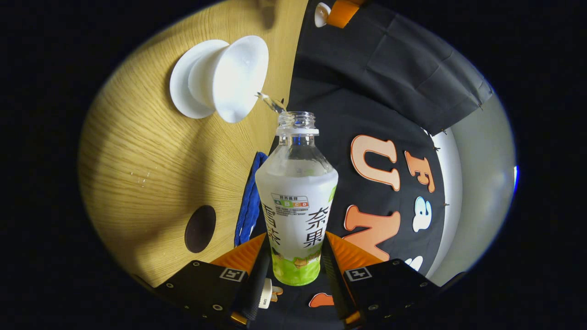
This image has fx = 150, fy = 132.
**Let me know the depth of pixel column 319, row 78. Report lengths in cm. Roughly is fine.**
56 centimeters

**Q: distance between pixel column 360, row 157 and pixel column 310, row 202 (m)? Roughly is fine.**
0.54 meters

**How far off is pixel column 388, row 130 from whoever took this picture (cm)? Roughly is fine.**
58 centimeters

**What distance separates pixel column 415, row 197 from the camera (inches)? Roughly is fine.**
22 inches

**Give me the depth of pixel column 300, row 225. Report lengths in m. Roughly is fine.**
0.09 meters

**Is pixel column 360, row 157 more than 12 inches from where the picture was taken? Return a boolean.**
true

